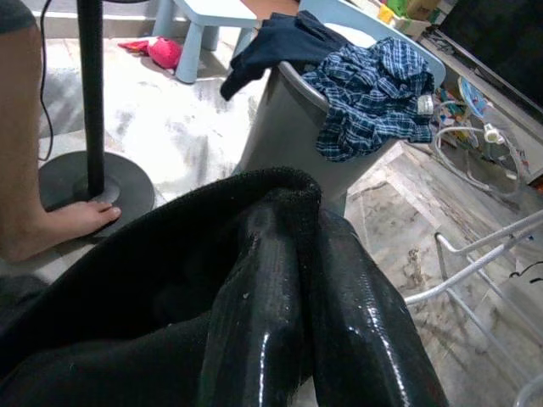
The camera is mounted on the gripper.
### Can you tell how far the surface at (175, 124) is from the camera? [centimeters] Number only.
122.0

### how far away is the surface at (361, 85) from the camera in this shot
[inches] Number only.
21.6

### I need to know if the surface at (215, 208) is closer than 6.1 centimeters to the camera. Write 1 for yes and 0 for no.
0

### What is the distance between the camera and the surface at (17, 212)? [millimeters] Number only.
653

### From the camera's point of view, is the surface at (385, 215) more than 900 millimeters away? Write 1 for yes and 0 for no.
1

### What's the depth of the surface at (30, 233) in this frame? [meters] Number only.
0.701

